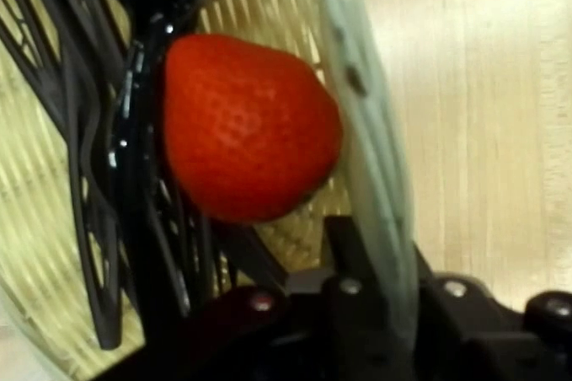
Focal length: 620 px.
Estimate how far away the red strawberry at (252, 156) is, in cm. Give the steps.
True size: about 4.7 cm
Endpoints: (252, 42), (252, 223)
Size in the image = 223 - 42 = 181 px
Distance from the camera = focal length * true size / size in the image = 620 * 4.7 / 181 = 16.1 cm
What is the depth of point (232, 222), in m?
0.170
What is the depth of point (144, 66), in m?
0.169
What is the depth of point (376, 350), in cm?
9.8
